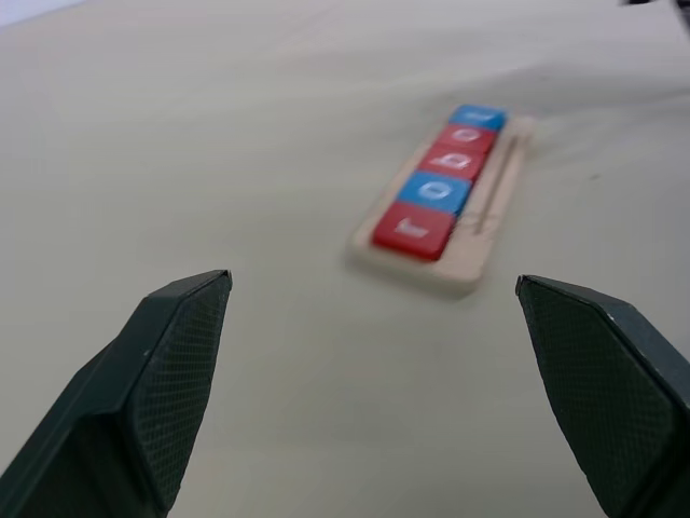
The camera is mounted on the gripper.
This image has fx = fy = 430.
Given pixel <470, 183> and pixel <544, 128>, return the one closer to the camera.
pixel <470, 183>
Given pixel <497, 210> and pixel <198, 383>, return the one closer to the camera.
pixel <198, 383>
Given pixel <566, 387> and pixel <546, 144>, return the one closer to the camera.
pixel <566, 387>
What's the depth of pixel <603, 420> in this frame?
7.1 cm
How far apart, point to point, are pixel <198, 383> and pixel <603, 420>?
7.1 cm
